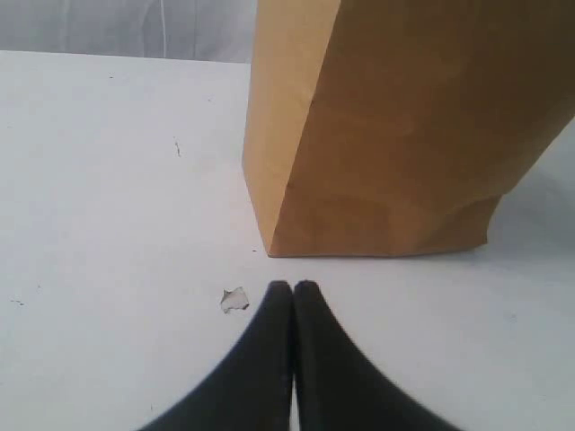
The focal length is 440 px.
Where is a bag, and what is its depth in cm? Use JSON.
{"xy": [405, 135], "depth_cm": 27.7}
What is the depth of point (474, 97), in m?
0.259
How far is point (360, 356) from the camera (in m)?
0.079
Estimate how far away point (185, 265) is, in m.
0.329
